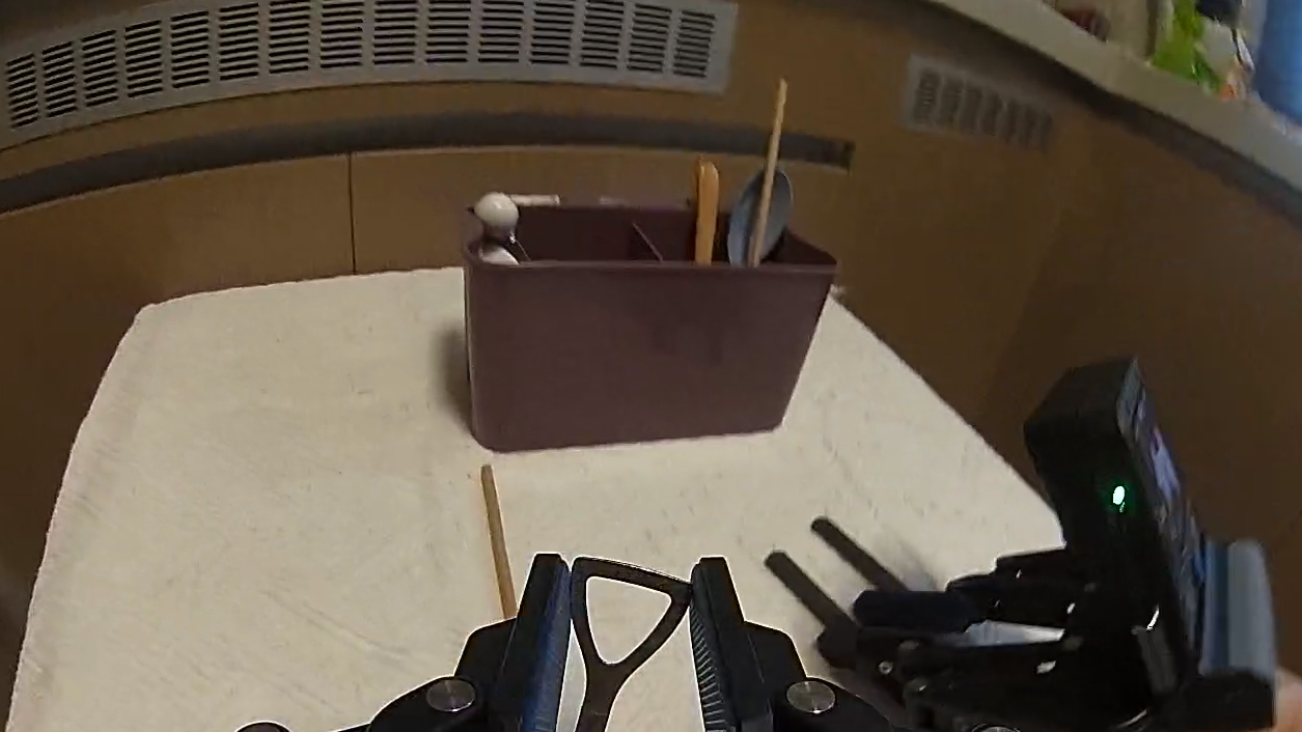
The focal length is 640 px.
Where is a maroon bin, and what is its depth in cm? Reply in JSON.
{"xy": [609, 337], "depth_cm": 29.5}
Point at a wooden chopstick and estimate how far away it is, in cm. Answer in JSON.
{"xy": [488, 478], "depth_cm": 30.5}
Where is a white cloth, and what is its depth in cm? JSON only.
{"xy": [269, 534], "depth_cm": 25.3}
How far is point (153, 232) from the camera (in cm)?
37.6
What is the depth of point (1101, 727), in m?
0.12
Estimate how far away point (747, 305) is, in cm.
30.5
